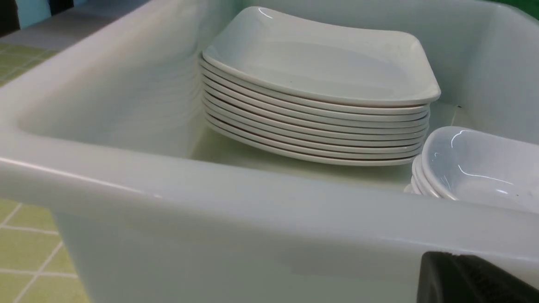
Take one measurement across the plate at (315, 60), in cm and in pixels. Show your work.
Real size ≈ 23.7 cm
Edges: (213, 40), (435, 79)
Size in pixels = √((435 − 213)² + (79 − 40)²) = 225 px
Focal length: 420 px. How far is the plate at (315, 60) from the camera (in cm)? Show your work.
Depth = focal length × real size / size in pixels = 420 × 23.7 / 225 = 44.2 cm
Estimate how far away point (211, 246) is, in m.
0.148
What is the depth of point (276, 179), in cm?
15.8
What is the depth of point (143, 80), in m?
0.307
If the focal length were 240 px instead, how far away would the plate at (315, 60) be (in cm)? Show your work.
Depth = focal length × real size / size in pixels = 240 × 23.7 / 225 = 25.3 cm
